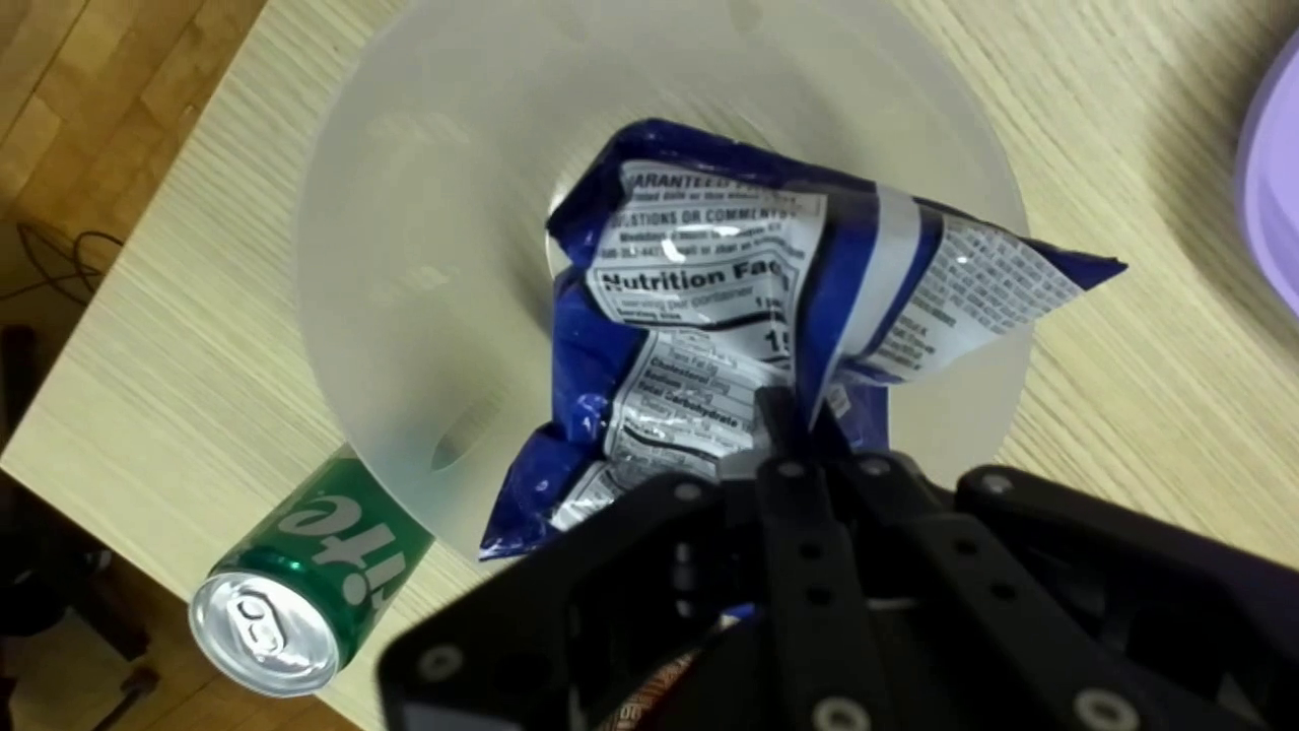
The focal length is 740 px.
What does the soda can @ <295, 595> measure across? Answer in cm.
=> 5.4 centimeters, roughly.
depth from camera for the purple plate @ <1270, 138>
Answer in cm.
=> Somewhere near 23.1 centimeters.
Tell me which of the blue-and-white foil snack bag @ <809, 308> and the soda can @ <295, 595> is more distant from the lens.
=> The more distant is the soda can.
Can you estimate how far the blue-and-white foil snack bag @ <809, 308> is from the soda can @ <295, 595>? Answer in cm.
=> Best guess: 19.4 centimeters.
